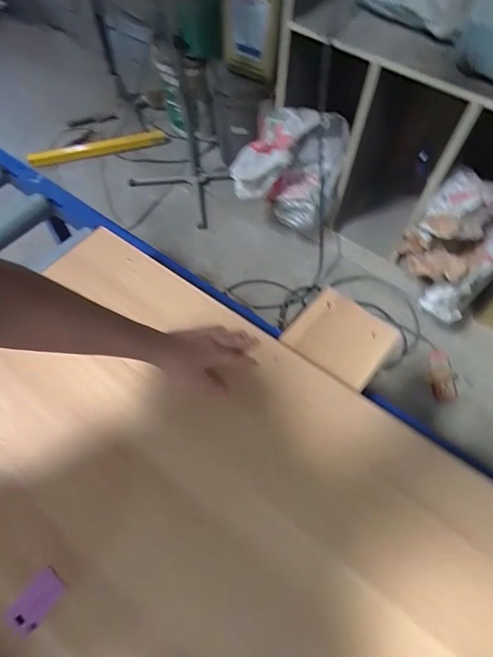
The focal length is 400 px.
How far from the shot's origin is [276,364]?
23.93 inches

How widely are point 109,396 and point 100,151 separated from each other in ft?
5.645

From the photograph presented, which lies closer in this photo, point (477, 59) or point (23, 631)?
point (23, 631)

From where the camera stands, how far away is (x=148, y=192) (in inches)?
70.46

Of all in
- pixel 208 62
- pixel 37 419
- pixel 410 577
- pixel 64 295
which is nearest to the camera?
pixel 64 295

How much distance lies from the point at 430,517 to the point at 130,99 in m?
2.291

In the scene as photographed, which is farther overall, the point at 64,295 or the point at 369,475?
the point at 369,475

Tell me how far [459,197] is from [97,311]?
0.999 metres

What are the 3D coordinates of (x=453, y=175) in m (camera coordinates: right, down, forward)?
(0.578, -0.427, 1.120)

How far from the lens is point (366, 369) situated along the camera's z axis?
2.336 ft

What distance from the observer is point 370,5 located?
104.1cm

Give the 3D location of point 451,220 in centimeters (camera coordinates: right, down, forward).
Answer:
(53.9, -28.4, 105.7)

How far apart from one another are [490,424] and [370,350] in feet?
2.928

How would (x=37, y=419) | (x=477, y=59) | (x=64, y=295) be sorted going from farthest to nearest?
1. (x=477, y=59)
2. (x=37, y=419)
3. (x=64, y=295)

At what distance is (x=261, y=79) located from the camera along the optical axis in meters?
1.579

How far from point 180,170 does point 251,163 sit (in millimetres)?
535

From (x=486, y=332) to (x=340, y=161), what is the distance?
799 mm

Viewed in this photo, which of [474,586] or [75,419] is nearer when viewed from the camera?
[474,586]

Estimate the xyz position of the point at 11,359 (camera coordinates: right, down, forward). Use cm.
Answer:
(-35.2, 4.7, 60.3)

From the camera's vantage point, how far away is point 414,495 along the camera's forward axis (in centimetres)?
51.8

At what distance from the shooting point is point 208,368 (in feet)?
1.895

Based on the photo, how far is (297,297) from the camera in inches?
57.95

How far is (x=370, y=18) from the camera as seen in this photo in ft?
3.485
